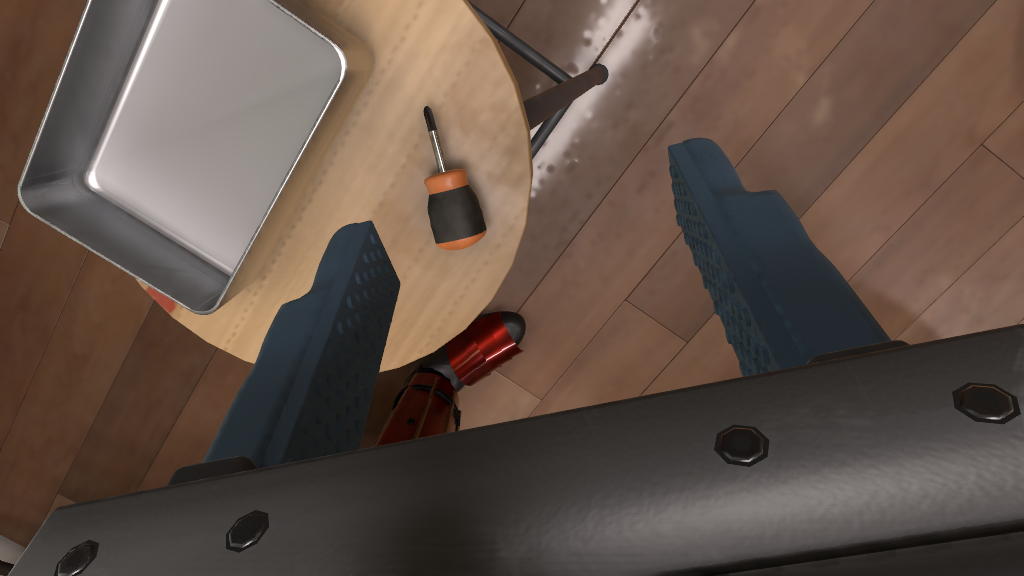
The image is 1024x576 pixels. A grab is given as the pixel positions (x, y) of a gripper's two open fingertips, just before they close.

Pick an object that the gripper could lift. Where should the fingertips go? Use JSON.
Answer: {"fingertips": [[411, 186], [482, 164]]}

